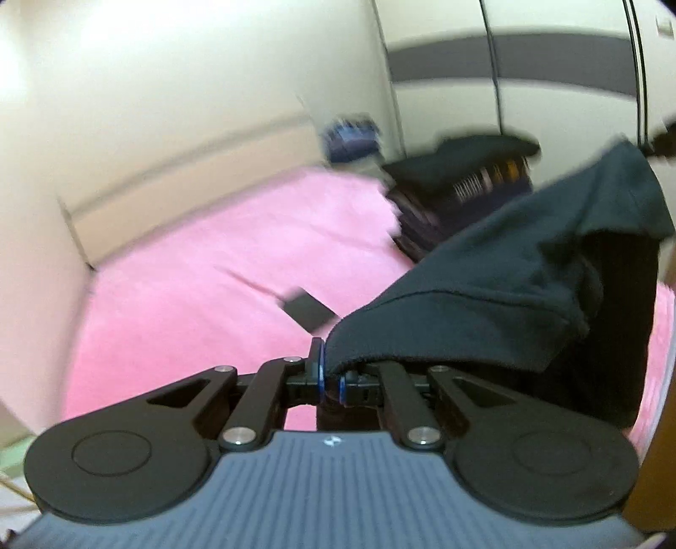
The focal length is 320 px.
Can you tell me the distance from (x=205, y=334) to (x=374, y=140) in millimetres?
1650

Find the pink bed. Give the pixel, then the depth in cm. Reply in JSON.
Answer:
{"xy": [211, 262], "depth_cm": 106.7}

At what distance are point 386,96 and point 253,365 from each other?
213.6cm

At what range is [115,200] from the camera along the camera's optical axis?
1.316 meters

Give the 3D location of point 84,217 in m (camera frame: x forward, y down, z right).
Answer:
(1.229, -0.334, -1.313)

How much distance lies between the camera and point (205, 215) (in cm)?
154.9

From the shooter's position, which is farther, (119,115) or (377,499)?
(119,115)

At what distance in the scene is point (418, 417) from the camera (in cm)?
6.9

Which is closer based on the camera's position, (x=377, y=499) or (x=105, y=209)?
(x=377, y=499)

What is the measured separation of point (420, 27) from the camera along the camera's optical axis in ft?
4.872

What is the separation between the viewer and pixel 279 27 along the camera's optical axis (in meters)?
1.431

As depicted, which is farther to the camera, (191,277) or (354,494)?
(191,277)

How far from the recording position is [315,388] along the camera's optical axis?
10.3cm

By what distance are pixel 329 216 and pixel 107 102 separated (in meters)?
1.339

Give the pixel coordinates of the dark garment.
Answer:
(486,287)

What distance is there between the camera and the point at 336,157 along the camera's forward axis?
1.880 metres

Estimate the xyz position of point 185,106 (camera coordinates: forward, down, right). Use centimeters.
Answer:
(136.2, -94.5, -81.1)

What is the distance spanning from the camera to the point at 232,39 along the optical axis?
52.27 inches

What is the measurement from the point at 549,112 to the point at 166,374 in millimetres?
1996
